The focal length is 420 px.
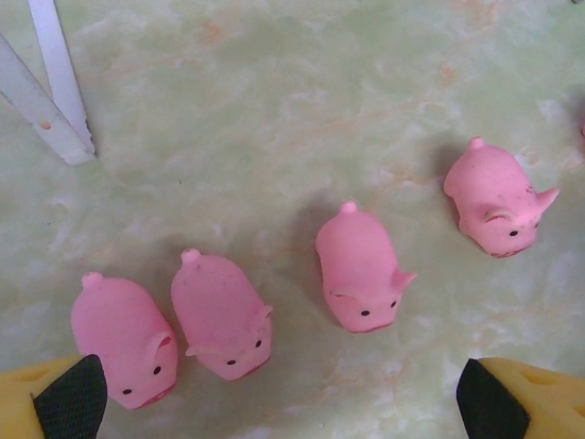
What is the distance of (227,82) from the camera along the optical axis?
7.98 inches

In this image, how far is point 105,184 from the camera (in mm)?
181

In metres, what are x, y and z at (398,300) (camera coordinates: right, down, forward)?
(0.039, 0.030, 0.156)

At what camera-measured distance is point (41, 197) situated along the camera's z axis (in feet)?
0.577

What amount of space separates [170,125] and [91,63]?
53 mm

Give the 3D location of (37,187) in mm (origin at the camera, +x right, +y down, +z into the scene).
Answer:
(-111, -14, 177)

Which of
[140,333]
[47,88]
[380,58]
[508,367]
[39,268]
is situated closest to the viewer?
[508,367]

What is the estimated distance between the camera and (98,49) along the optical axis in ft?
0.662

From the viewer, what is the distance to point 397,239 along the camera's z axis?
18.5 cm

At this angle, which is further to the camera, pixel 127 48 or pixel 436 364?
pixel 127 48

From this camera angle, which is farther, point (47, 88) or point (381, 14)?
point (381, 14)

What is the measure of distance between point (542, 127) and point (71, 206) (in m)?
0.227

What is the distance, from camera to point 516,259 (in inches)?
7.39

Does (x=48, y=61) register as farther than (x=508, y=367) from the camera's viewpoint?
Yes

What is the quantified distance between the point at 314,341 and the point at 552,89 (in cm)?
17.9

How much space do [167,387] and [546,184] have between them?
7.49 inches

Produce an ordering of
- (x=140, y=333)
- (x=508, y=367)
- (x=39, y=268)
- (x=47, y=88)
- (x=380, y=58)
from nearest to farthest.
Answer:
(x=508, y=367) < (x=140, y=333) < (x=39, y=268) < (x=47, y=88) < (x=380, y=58)

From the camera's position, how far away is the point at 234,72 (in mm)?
205

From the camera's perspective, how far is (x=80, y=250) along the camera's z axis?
0.171m

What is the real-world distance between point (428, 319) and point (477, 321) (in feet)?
0.069

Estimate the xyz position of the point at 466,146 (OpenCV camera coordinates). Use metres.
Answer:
(0.084, -0.035, 0.204)

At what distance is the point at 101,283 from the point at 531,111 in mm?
215

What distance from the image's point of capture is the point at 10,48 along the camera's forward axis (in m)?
0.118
